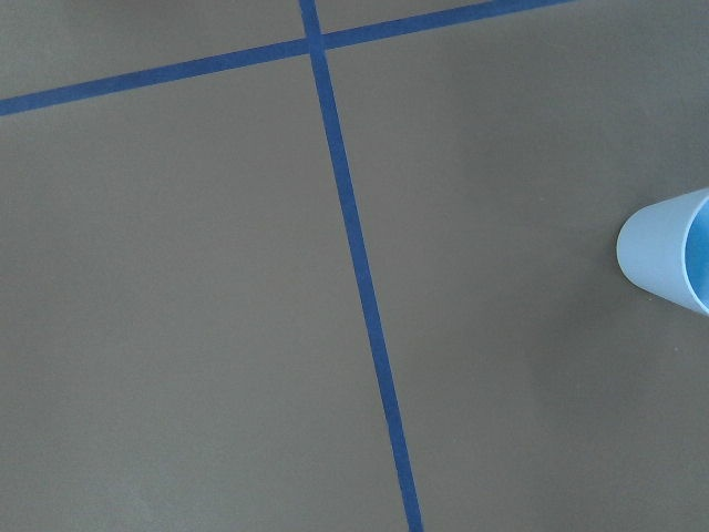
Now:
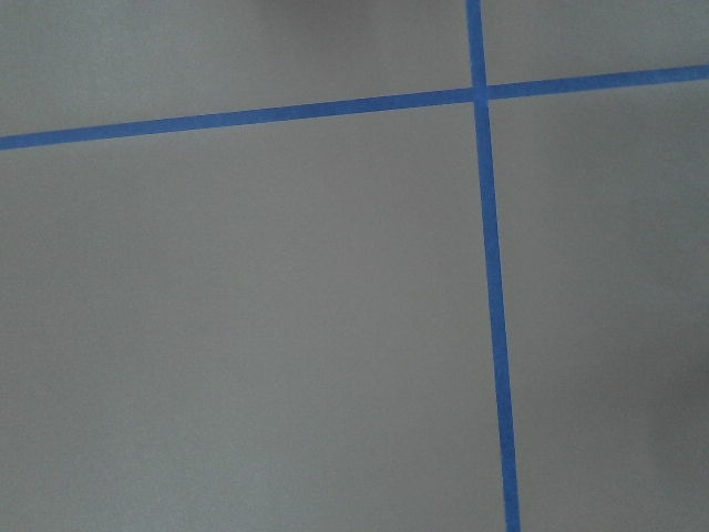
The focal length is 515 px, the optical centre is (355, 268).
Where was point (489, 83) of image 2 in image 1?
[323, 32]
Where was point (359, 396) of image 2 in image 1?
[231, 386]
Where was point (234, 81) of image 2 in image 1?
[37, 55]
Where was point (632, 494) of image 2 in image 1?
[520, 441]
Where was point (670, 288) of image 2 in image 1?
[534, 228]
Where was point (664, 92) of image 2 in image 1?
[505, 24]
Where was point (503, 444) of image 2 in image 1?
[388, 412]
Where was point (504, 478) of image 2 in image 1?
[393, 445]
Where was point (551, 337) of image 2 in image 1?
[422, 295]
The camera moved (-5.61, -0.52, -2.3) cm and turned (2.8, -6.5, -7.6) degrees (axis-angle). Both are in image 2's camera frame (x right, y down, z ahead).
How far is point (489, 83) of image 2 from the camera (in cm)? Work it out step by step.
Same point in image 1: (323, 32)
Lens distortion: small
Without the rotation = (323, 32) rotated by (-2.8, 6.5, 7.6) degrees = (411, 63)
Disparity in x = 411 − 489 = -78 px
Pixels from centre = 411 − 355 = 56 px
Depth = (focal length × move right − pixels from centre × move ahead) / disparity = (515 × (-5.61) − 56 × (-2.3)) / (-78) = (-2889.15 − (-128.8)) / (-78) = -2760.35 / (-78) = 35.4 cm
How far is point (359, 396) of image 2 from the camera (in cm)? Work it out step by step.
Same point in image 1: (231, 386)
Lens distortion: small
Without the rotation = (231, 386) rotated by (-2.8, 6.5, 7.6) degrees = (274, 396)
Disparity in x = 274 − 359 = -85 px
Pixels from centre = 274 − 355 = -81 px
Depth = (focal length × move right − pixels from centre × move ahead) / disparity = (515 × (-5.61) − (-81) × (-2.3)) / (-85) = (-2889.15 − 186.3) / (-85) = -3075.45 / (-85) = 36.2 cm
